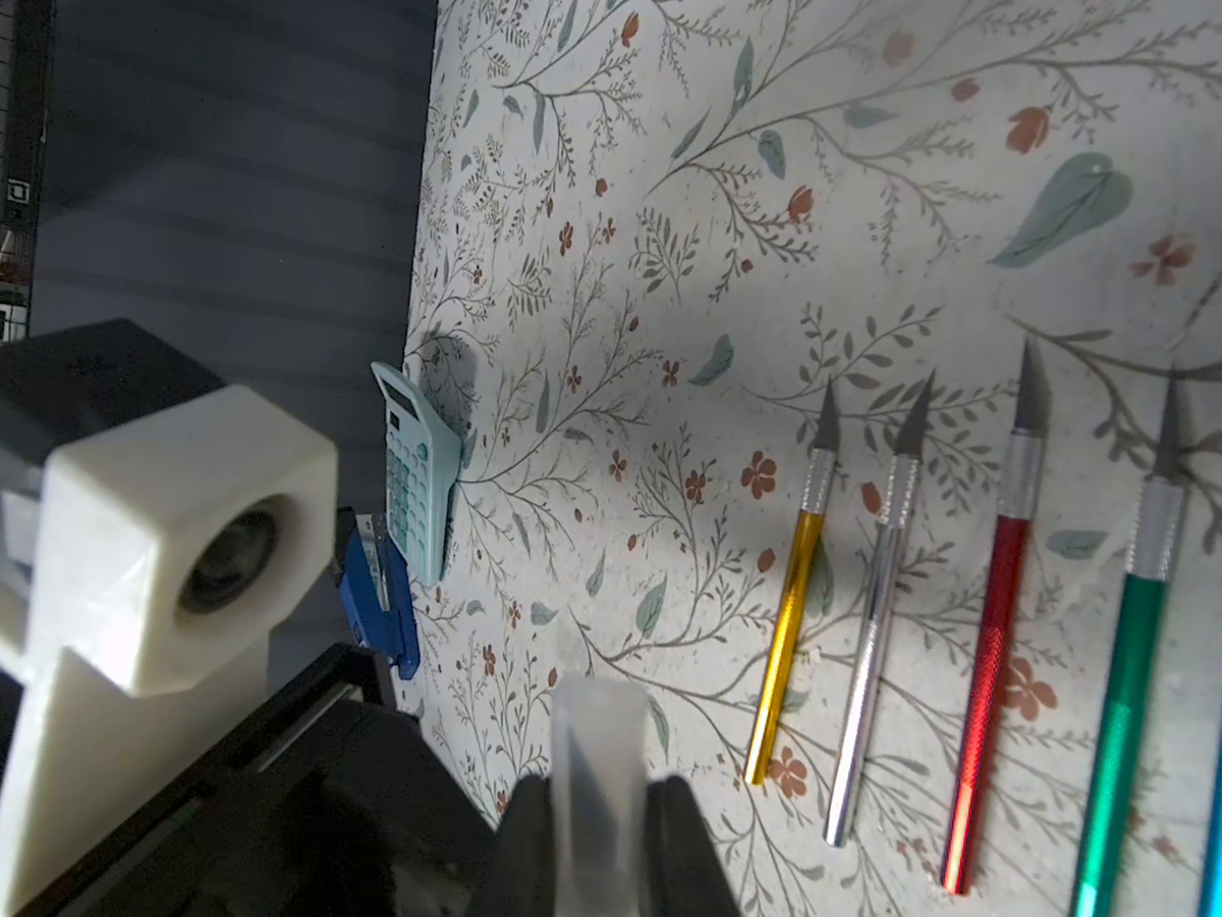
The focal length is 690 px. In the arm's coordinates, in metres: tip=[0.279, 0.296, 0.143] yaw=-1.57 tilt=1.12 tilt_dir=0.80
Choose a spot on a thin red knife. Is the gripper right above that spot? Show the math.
Thin red knife: pixel (1032, 408)
Where the gripper would land: (1063, 720)
Gap right in the picture: about 0.003 m
Gap up in the picture: about 0.071 m
Picture right, in the arm's axes = (cos(yaw), sin(yaw)) = (cos(-1.57), sin(-1.57)) = (0.001, -1.000)
Picture up, in the arm's axes = (-sin(yaw), cos(yaw)) = (1.000, 0.001)
Move = gap right * picture right + gap up * picture up = 0.003 * (0.001, -1.000) + 0.071 * (1.000, 0.001) = (0.071, -0.003) m
New position = tip + move = (0.279, 0.296) + (0.071, -0.003) = (0.350, 0.293) m
Length of the move = sqrt(0.071^2 + (-0.003)^2) = 0.071 m
Lined up (within 0.02 m)? 0.071 >= 0.02, so no
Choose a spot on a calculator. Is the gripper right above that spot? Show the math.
Calculator: pixel (421, 446)
Where the gripper would land: (1063, 720)
Gap right in the picture: about -0.392 m
Gap up in the picture: about 0.119 m
Picture right, in the arm's axes = (cos(yaw), sin(yaw)) = (cos(-1.57), sin(-1.57)) = (0.001, -1.000)
Picture up, in the arm's axes = (-sin(yaw), cos(yaw)) = (1.000, 0.001)
Move = gap right * picture right + gap up * picture up = -0.392 * (0.001, -1.000) + 0.119 * (1.000, 0.001) = (0.119, 0.392) m
New position = tip + move = (0.279, 0.296) + (0.119, 0.392) = (0.398, 0.688) m
Length of the move = sqrt(0.119^2 + 0.392^2) = 0.410 m
Lined up (within 0.02 m)? 0.410 >= 0.02, so no
